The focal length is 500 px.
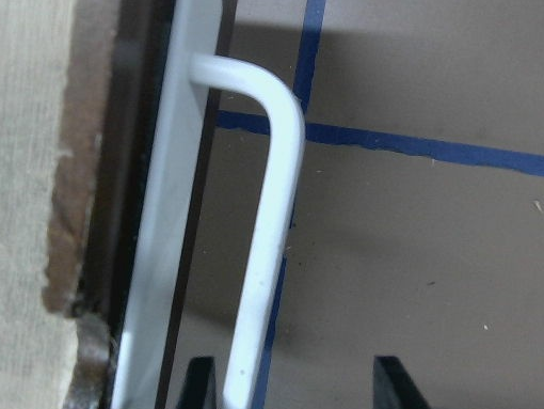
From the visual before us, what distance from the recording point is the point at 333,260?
0.259 m

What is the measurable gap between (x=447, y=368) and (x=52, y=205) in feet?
0.715

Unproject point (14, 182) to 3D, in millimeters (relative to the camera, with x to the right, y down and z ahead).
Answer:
(-88, -8, 166)

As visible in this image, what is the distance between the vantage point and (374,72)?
0.246 meters

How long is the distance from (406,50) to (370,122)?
3.8 cm

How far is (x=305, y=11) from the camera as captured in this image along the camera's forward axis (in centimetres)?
25.1

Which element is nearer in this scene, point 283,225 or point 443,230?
point 283,225

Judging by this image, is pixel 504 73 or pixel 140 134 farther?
pixel 504 73

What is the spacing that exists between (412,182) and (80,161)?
186 millimetres

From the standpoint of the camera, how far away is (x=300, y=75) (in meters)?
0.255

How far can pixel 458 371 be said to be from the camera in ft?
0.816

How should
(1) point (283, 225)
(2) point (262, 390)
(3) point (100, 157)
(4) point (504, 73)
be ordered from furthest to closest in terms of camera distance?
(2) point (262, 390) → (4) point (504, 73) → (1) point (283, 225) → (3) point (100, 157)

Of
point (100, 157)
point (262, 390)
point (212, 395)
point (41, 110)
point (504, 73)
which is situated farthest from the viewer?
point (262, 390)

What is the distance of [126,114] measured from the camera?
9.8 cm

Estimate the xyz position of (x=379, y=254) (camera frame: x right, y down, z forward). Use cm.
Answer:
(5.4, 2.5, 25.3)

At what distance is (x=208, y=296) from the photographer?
10.99 inches

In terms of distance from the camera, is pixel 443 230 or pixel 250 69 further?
pixel 443 230

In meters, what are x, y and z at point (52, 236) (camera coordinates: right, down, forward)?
(-0.043, 0.006, 0.096)

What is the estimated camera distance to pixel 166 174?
11.0cm

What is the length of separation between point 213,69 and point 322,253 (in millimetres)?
164

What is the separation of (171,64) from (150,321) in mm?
61

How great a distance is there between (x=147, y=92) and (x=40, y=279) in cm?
9.8

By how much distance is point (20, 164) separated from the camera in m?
0.165
